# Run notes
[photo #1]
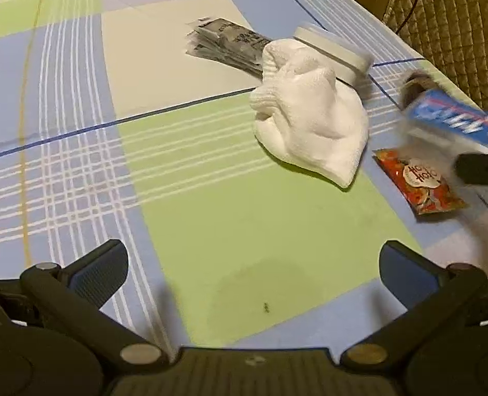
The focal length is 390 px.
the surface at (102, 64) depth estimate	309 mm
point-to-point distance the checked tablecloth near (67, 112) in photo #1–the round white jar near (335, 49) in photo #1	208 mm
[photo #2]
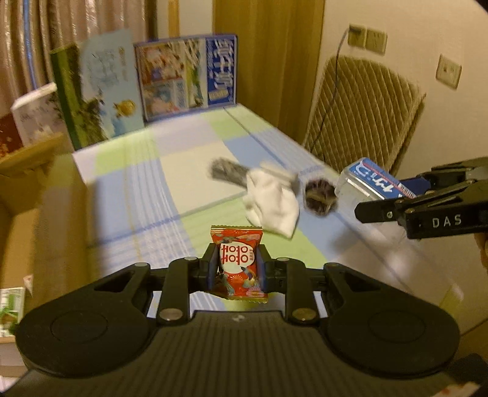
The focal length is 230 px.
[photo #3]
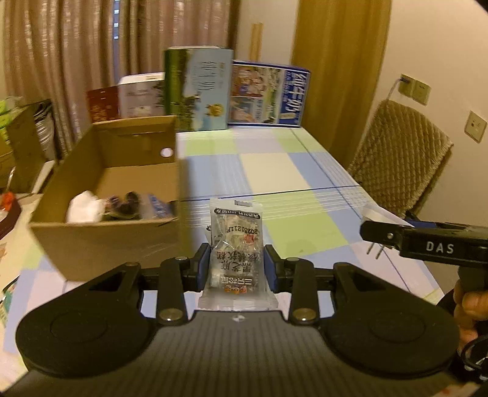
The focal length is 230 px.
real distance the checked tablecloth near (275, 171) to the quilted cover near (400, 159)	635 mm
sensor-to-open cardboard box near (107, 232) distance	228 mm
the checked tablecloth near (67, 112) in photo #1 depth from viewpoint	272 mm
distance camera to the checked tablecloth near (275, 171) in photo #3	579 mm
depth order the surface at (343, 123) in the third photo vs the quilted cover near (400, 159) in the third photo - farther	the surface at (343, 123) in the third photo
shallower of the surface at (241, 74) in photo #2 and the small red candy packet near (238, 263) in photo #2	the small red candy packet near (238, 263) in photo #2
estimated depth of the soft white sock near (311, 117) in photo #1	235 mm
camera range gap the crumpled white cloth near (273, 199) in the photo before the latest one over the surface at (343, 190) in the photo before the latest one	126 mm
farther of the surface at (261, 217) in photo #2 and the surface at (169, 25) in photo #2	the surface at (169, 25) in photo #2
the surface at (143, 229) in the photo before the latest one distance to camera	318 mm
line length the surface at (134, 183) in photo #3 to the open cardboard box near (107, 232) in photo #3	281 mm
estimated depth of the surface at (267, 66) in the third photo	662 mm
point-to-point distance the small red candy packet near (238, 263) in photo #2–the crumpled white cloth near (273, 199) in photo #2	189 mm
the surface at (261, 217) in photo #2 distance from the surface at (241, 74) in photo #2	606 mm
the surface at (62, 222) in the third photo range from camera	293 mm
